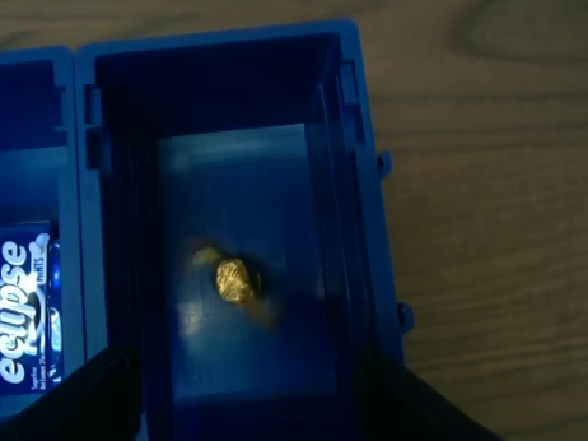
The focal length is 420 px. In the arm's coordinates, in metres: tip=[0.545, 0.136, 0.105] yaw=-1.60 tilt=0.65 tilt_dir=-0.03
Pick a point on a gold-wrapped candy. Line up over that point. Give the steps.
Gold-wrapped candy: pixel (236, 279)
Where the gripper would land: (251, 310)
Error right in the picture ≈ -0.007 m
Error up in the picture ≈ 0.015 m
Picture right, in the arm's axes = (cos(yaw), sin(yaw)) = (cos(-1.60), sin(-1.60)) = (-0.029, -1.000)
Picture up, in the arm's axes = (-sin(yaw), cos(yaw)) = (1.000, -0.029)
Move = error right * picture right + error up * picture up = -0.007 * (-0.029, -1.000) + 0.015 * (1.000, -0.029) = (0.015, 0.007) m
Target = tip + move = (0.545, 0.136) + (0.015, 0.007) = (0.560, 0.143) m
Distance to move = sqrt(0.015^2 + 0.007^2) = 0.017 m
Already lined up (within 0.02 m)? 0.017 < 0.02, so yes
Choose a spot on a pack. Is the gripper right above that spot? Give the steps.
Pack: pixel (13, 310)
Where the gripper would land: (251, 310)
Error right in the picture ≈ -0.105 m
Error up in the picture ≈ -0.002 m
Picture right, in the arm's axes = (cos(yaw), sin(yaw)) = (cos(-1.60), sin(-1.60)) = (-0.029, -1.000)
Picture up, in the arm's axes = (-sin(yaw), cos(yaw)) = (1.000, -0.029)
Move = error right * picture right + error up * picture up = -0.105 * (-0.029, -1.000) + (-0.002) * (1.000, -0.029) = (0.001, 0.105) m
Target = tip + move = (0.545, 0.136) + (0.001, 0.105) = (0.546, 0.241) m
Distance to move = sqrt(0.001^2 + 0.105^2) = 0.105 m
Lined up (within 0.02 m)? 0.105 >= 0.02, so no
